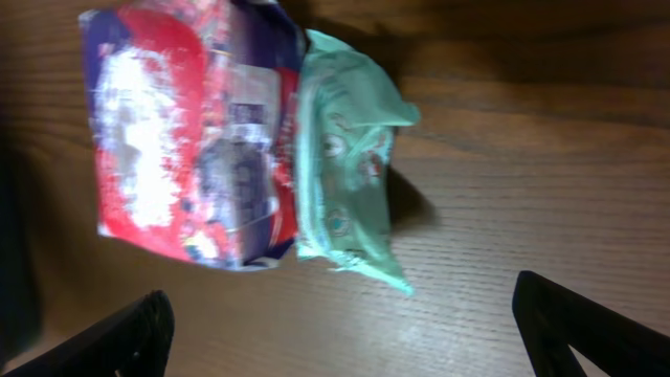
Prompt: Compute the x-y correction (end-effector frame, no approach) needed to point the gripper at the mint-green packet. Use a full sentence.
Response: In the wrist camera view, aligning the jaws with the mint-green packet takes a move of 0.008m to the right and 0.043m up.

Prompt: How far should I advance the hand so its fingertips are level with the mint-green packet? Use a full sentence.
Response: Along the tool axis, the mint-green packet sits beyond the tool tip by 0.068m.

